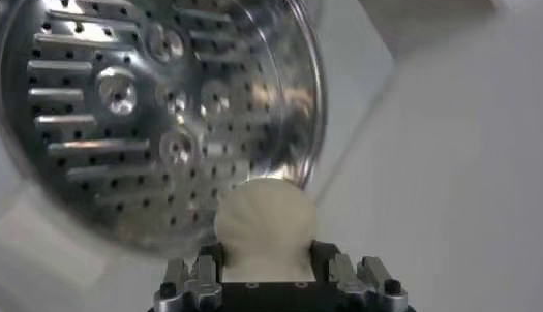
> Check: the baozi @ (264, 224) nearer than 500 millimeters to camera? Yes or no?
yes
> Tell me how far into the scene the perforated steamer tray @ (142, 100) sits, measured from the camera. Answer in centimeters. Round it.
33
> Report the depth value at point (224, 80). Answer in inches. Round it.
15
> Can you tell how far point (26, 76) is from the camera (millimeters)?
269
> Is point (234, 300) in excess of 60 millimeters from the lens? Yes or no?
yes
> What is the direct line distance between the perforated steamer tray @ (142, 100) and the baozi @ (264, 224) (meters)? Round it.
0.19
